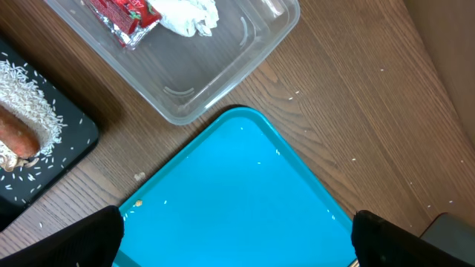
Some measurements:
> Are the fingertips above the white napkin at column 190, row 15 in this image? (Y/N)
N
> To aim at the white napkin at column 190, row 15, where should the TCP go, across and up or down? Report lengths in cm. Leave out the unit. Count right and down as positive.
-6, -7
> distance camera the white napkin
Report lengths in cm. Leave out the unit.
28
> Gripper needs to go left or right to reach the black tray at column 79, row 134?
left
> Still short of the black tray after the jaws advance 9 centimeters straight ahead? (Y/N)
Y
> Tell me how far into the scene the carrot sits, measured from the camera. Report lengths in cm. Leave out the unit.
28
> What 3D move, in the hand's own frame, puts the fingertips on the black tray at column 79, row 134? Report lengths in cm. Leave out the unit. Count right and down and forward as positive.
-20, 6, 20
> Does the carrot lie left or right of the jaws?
left
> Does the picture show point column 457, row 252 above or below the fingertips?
below
